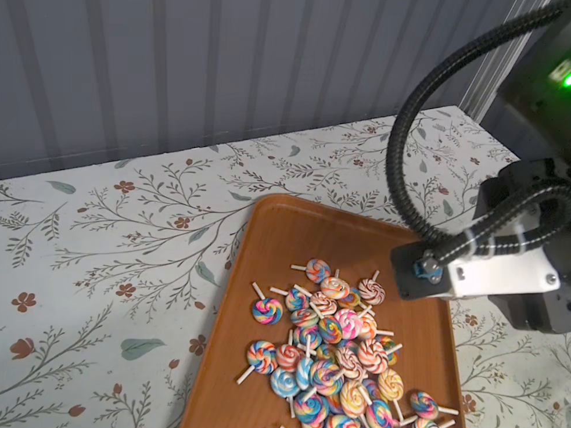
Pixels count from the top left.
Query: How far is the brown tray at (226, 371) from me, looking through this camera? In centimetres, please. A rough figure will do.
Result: 31cm
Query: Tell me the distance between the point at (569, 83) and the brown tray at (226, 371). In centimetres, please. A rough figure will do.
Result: 28cm
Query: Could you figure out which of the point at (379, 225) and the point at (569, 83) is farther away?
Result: the point at (379, 225)
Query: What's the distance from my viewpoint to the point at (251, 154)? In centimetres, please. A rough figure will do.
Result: 51cm
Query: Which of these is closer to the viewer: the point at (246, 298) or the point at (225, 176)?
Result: the point at (246, 298)
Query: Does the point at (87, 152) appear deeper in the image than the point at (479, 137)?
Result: no
